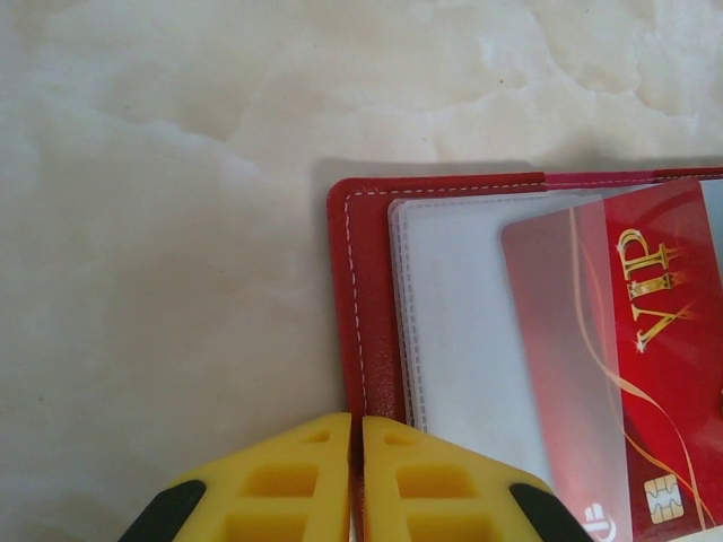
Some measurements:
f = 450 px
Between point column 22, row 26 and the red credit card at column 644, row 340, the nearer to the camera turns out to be point column 22, row 26.
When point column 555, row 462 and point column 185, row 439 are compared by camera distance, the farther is point column 555, row 462.
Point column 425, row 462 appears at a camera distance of 70 millimetres.
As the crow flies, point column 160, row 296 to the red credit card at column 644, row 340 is 110 millimetres.
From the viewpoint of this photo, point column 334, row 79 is 94 millimetres away.
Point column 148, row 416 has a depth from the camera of 81 millimetres.
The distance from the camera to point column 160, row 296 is 81 millimetres.
